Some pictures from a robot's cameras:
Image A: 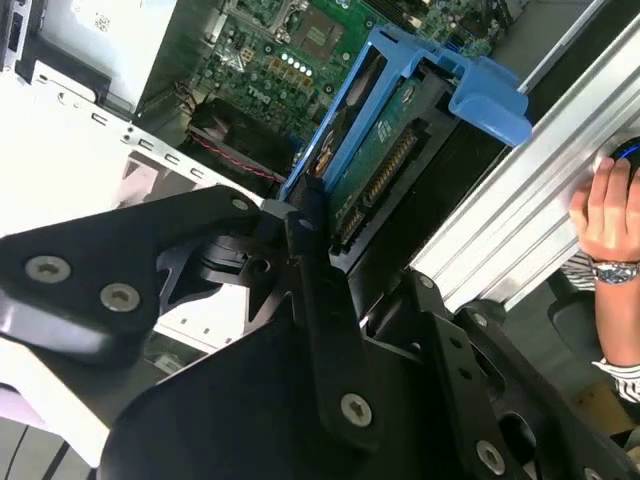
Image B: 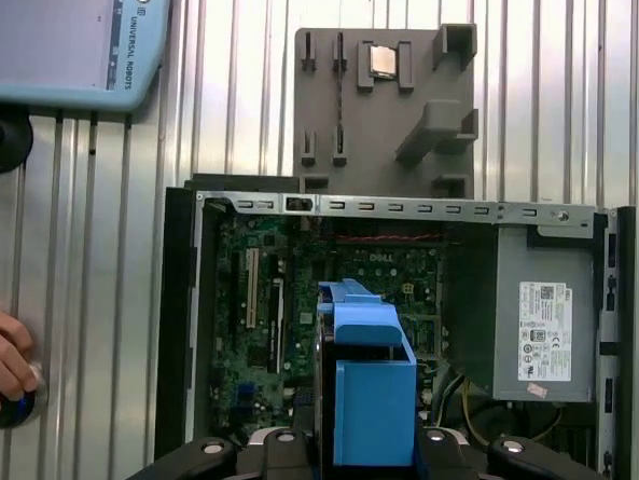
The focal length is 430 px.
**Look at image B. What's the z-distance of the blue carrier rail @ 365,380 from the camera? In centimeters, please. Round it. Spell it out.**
eleven centimetres

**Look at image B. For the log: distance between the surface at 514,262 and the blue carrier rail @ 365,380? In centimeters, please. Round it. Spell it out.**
twenty-seven centimetres

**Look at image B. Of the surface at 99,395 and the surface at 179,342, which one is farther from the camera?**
the surface at 99,395

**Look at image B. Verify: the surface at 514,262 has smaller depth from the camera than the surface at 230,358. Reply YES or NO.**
YES

